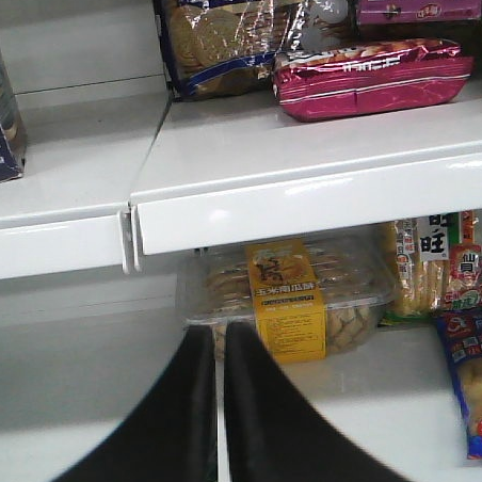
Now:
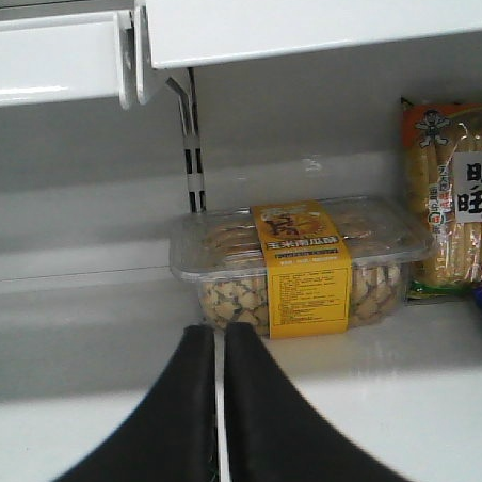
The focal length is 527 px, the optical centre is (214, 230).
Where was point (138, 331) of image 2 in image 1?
[151, 358]
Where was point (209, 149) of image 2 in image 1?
hidden
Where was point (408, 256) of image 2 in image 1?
[374, 301]
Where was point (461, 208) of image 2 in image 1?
[424, 249]
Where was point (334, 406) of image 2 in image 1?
hidden
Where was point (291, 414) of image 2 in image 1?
on the gripper
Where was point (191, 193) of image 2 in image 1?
hidden
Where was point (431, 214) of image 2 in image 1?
[398, 255]
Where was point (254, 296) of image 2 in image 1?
hidden
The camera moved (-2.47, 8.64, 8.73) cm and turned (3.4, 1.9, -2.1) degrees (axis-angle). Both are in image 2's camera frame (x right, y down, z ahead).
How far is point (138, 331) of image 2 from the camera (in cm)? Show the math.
Same point in image 1: (151, 358)
Lens distortion: small
Without the rotation = (151, 358) rotated by (-3.4, -1.9, 2.1) degrees = (127, 390)
Shift in y = 390 - 331 = 59 px
Pixels from centre = 390 - 230 = 160 px
Depth = (focal length * move down - pixels from centre * move ahead) / shift = (527 * 8.64 - 160 * 8.73) / 59 = (4553.28 - 1396.8) / 59 = 3156.48 / 59 = 53.5 cm
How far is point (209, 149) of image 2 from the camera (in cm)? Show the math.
Same point in image 1: hidden, so can't triangulate
Estimated depth ≈ 57.3 cm
